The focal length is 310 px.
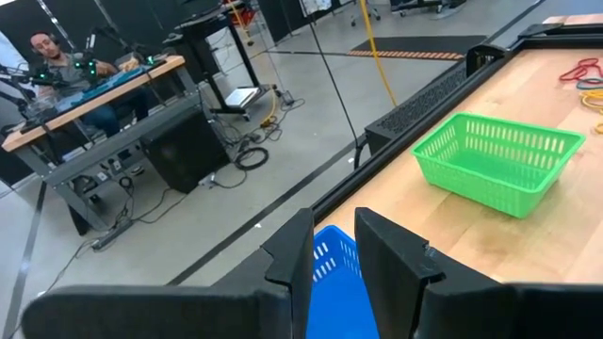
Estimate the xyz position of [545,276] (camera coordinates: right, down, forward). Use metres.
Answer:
(0.227, 0.098, 0.285)

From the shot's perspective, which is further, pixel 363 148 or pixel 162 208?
pixel 162 208

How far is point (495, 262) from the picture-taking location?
1.020 ft

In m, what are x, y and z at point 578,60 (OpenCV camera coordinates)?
(0.492, -0.200, 0.542)

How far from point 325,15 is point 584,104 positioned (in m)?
5.931

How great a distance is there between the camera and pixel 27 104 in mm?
2082

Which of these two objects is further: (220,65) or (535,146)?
(220,65)

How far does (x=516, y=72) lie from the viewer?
22.75 inches

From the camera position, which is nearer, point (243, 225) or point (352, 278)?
point (352, 278)

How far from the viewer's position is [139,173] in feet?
9.528

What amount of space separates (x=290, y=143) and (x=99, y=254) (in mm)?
1565

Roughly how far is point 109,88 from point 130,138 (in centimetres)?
37.2

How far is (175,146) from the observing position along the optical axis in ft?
7.220

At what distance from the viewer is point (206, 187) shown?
2296 millimetres

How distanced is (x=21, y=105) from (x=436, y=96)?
263.2 centimetres

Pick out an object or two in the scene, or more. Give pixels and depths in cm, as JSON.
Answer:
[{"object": "blue basket", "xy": [332, 282], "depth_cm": 35.0}]

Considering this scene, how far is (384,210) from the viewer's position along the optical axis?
0.415 m

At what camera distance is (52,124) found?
6.393ft
